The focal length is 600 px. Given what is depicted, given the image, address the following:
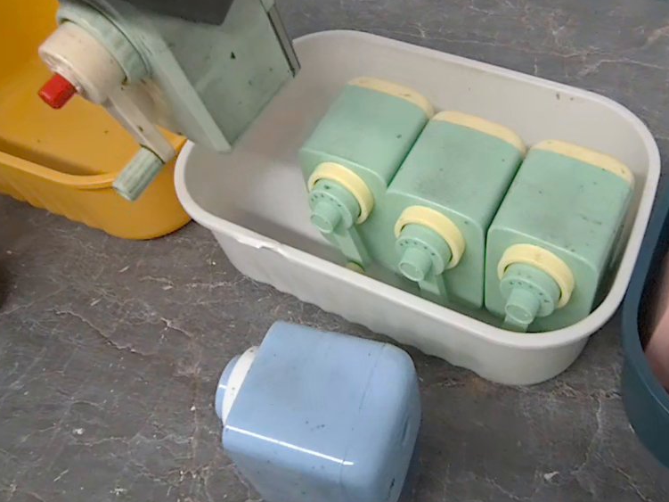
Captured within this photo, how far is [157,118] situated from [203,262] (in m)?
0.129

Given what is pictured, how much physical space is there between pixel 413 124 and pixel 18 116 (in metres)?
0.337

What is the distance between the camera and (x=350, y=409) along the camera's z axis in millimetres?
227

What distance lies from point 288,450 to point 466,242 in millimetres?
122

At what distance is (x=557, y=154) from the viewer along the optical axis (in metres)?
0.280

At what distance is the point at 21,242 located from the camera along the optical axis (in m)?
0.423

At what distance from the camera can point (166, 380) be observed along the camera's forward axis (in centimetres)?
34.4

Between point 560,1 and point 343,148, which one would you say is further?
point 560,1

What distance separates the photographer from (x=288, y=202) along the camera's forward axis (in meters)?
0.404

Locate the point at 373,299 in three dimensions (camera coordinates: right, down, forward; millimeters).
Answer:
(20, 21, 284)

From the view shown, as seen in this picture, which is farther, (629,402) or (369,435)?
(629,402)

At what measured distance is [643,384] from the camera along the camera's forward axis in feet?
0.734

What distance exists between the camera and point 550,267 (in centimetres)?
25.2

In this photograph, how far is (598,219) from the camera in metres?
0.253

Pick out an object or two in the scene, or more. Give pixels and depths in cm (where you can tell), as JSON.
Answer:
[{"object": "green sharpener", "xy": [229, 81], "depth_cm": 26.1}, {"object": "white bin", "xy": [421, 342]}]

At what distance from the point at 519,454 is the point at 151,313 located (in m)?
0.222

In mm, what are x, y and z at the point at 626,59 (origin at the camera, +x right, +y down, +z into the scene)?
(230, -140, 437)
